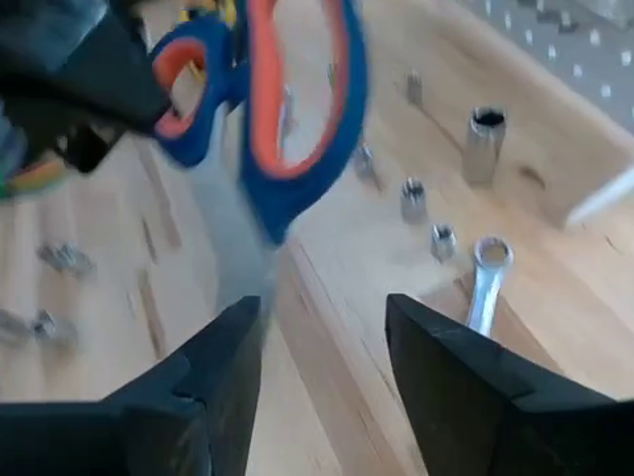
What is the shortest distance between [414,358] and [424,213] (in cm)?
22.3

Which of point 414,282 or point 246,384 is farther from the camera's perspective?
point 414,282

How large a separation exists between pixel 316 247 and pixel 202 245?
0.090 metres

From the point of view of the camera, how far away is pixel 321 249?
1.005ft

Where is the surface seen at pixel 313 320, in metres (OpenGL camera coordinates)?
(-0.003, -0.054, -0.281)

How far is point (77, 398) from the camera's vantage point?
0.931 feet

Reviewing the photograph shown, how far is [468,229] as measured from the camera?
0.292 metres

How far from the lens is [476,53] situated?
0.372m

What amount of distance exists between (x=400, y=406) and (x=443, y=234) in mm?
113

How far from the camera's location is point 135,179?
0.381m

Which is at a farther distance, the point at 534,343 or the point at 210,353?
the point at 534,343

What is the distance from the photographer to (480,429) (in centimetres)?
6.6

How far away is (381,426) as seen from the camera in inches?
9.51

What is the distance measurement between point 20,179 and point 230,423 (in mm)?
442

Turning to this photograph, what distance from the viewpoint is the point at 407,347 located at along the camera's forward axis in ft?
0.301

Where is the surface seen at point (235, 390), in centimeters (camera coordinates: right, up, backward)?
(-1.4, -2.7, -7.4)

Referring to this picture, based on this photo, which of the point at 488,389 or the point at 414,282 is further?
the point at 414,282

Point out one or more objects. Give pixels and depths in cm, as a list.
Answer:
- silver wrench (484, 286): 26.6 cm
